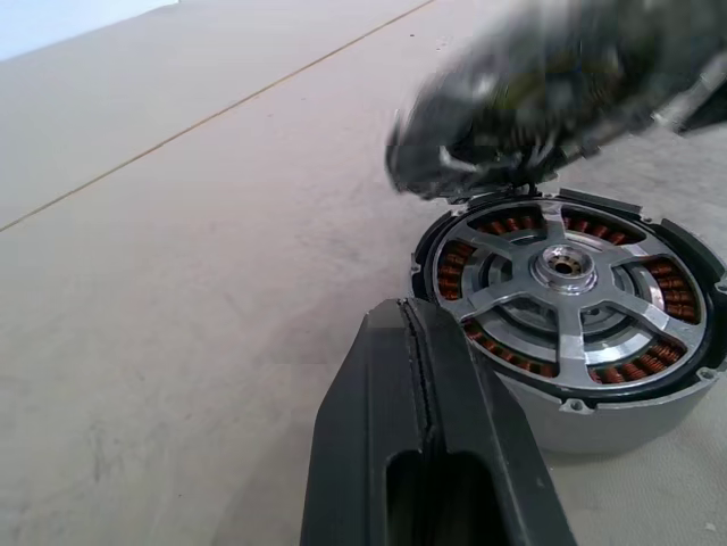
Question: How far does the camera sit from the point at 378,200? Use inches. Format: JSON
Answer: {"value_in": 8.3}

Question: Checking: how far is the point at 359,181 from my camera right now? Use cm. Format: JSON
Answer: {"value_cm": 22.4}

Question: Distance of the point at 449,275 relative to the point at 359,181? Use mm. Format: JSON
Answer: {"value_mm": 105}

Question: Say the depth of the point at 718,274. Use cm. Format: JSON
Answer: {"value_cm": 11.6}

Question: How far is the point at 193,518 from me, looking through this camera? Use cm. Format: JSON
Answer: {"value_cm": 12.2}

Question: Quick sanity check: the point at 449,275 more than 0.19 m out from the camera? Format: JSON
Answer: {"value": false}

